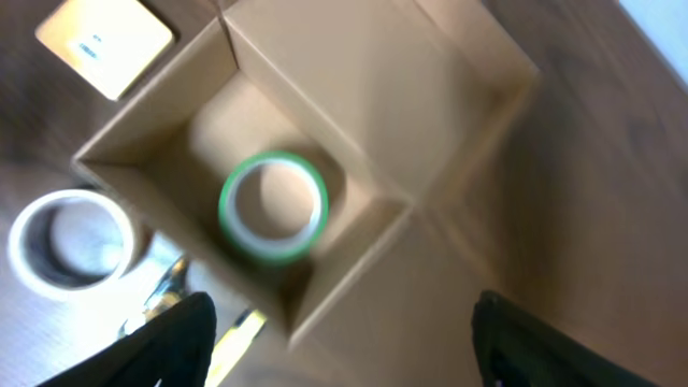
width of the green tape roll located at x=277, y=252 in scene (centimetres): 9.1
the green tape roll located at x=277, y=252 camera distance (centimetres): 30.9
